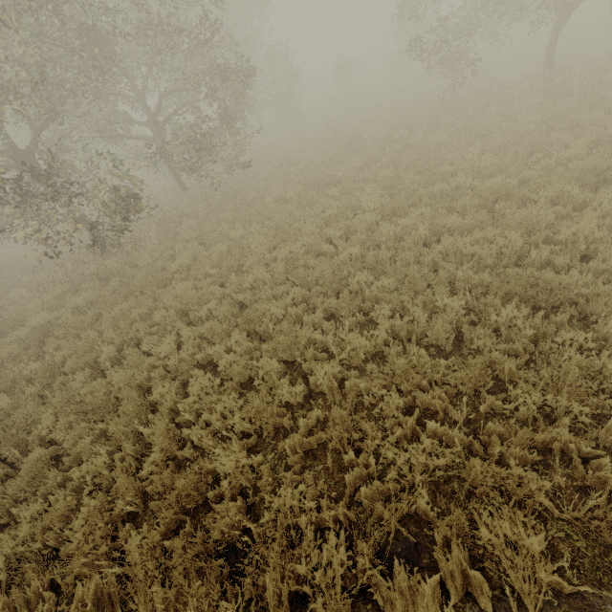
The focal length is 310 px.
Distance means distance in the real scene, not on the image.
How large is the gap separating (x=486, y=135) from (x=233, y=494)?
13207 mm

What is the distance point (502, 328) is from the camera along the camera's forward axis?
14.5 feet

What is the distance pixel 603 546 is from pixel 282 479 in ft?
11.1

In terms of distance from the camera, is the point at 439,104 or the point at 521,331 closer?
the point at 521,331

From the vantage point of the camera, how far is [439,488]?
11.8 ft

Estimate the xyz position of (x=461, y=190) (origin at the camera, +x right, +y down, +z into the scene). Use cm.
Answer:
(411, -305, 810)

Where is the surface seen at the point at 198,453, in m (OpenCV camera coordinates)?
(-1.58, 2.17, 4.50)

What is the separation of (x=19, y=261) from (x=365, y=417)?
20064 mm

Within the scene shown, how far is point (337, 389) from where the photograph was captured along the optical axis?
488cm

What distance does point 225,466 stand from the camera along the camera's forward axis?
417 centimetres

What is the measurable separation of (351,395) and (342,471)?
3.45 feet

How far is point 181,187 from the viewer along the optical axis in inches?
666

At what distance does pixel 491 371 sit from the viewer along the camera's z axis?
14.7ft

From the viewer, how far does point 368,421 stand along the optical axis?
14.1 ft

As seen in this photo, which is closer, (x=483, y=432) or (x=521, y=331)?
(x=483, y=432)

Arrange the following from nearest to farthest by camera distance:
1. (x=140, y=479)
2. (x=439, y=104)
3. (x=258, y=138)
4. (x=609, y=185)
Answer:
(x=140, y=479)
(x=609, y=185)
(x=439, y=104)
(x=258, y=138)

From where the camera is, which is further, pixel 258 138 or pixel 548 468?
pixel 258 138

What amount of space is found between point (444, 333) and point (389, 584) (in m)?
3.28

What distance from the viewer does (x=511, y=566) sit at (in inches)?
114

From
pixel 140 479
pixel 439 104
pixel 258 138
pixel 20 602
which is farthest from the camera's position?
pixel 258 138

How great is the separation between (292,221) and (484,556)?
9546 millimetres
